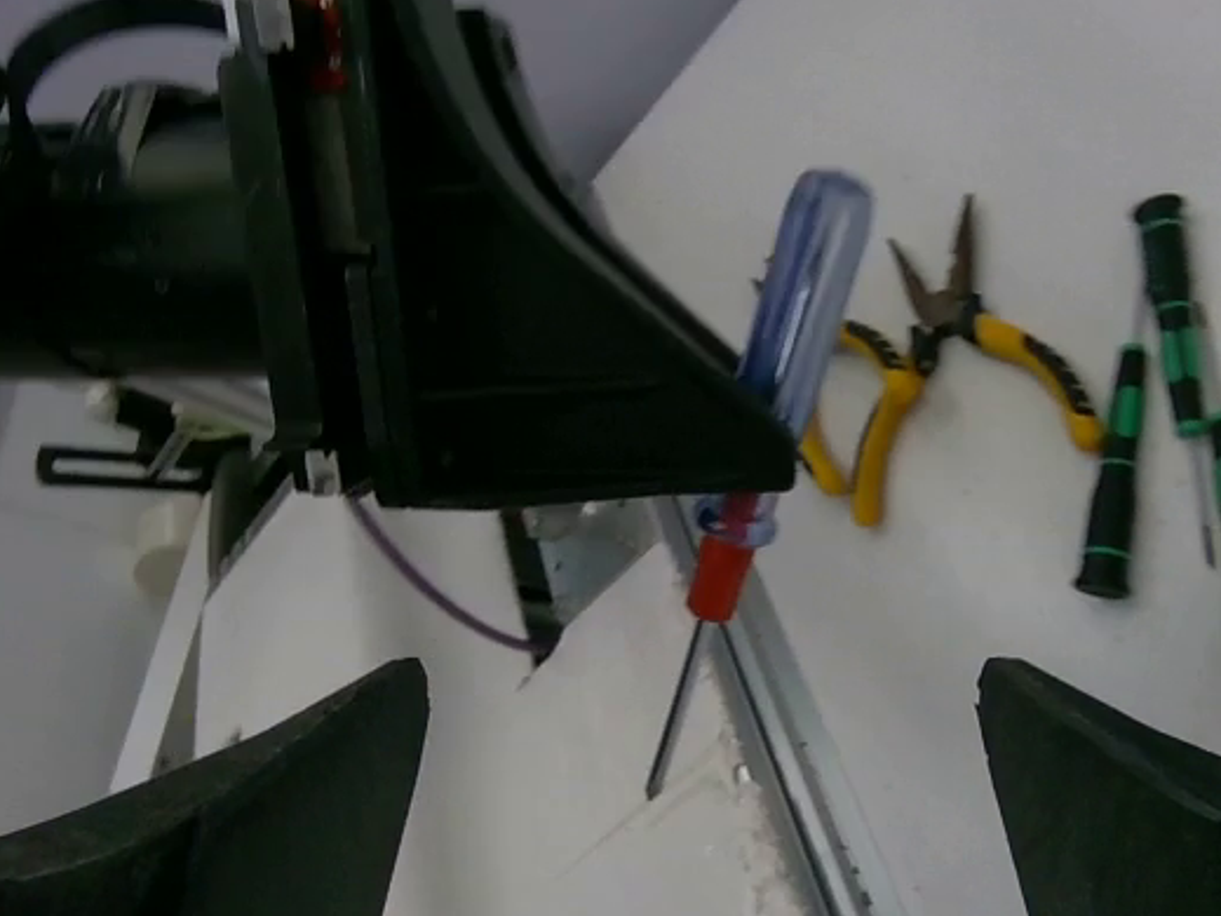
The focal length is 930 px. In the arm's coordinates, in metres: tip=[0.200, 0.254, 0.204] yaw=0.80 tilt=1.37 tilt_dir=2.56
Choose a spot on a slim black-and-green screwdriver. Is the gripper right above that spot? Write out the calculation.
Slim black-and-green screwdriver: at (1114, 496)
Where the gripper would land: (1164, 821)
Gap right in the image ≈ 0.010 m (measured in the arm's xy plane; from this camera angle, the point appears left of the landing spot)
Gap up in the image ≈ 0.109 m
Image right, in the arm's axes = (cos(yaw), sin(yaw)) = (cos(0.80), sin(0.80)) = (0.697, 0.717)
Image up, in the arm's axes = (-sin(yaw), cos(yaw)) = (-0.717, 0.697)
Move = gap right * image right + gap up * image up = 0.010 * (0.697, 0.717) + 0.109 * (-0.717, 0.697) = (-0.071, 0.083) m
Target = tip + move = (0.200, 0.254) + (-0.071, 0.083) = (0.129, 0.337) m
Length of the move = sqrt((-0.071)^2 + 0.083^2) = 0.109 m
Lined up (within 0.02 m)? 0.109 >= 0.02, so no
